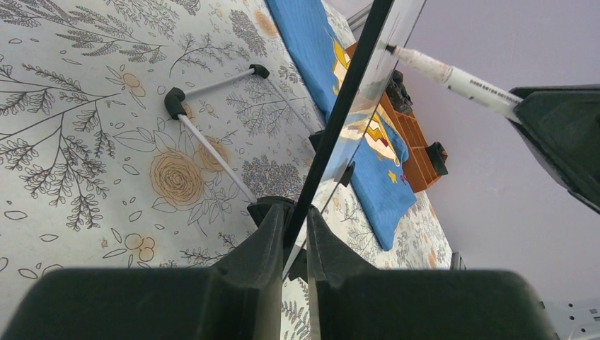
Check whether the distance from the camera to the point at (339,56) is below 50 inches. Write 1 for yes and 0 for no.
Answer:
1
The point at (431,166) or the point at (39,182), farther from camera?
Answer:
the point at (431,166)
is the point at (100,38) behind the point at (480,90) depth-wise
Write 1 for yes and 0 for no.
Answer:
1
